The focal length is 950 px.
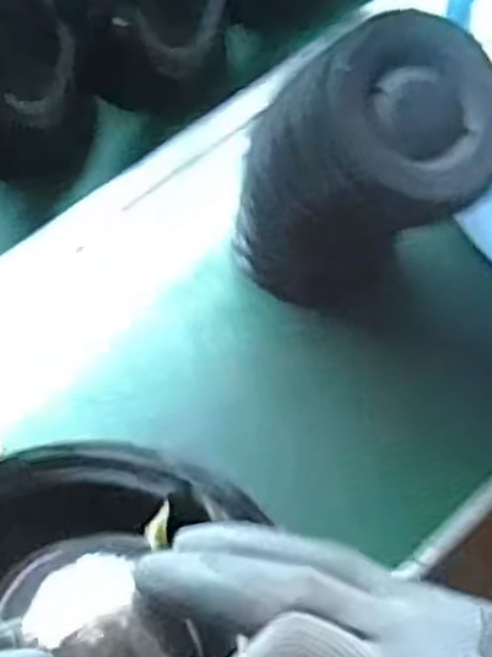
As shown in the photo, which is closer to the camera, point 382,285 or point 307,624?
point 307,624

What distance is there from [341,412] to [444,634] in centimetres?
43.2

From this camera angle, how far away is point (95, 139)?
2.635 ft

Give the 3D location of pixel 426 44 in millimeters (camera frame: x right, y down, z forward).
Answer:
(102, -160, 559)

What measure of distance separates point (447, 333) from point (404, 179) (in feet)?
0.636

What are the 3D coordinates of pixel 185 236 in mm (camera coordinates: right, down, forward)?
(-47, -71, 747)

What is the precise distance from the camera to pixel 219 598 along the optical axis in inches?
10.85

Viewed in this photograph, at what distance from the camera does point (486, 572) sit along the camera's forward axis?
4.329 feet

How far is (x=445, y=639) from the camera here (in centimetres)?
25.8

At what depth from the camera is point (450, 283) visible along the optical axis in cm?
69.9

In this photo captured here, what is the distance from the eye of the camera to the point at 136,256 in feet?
2.448

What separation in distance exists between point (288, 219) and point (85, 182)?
20.9 cm

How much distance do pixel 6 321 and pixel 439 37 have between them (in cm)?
36.6

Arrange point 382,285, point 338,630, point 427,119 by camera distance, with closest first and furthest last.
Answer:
point 338,630
point 427,119
point 382,285

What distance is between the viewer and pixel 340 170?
1.793 feet

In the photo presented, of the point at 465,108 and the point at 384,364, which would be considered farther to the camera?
the point at 384,364

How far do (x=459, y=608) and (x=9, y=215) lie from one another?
0.588 m

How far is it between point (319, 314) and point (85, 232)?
0.197 metres

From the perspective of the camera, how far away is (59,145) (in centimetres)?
78.7

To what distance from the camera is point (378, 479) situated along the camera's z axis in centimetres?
68.9

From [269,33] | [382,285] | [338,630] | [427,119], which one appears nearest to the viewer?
[338,630]

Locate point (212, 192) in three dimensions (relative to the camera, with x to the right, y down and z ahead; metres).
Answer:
(-0.026, -0.106, 0.753)

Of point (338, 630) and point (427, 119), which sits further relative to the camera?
point (427, 119)
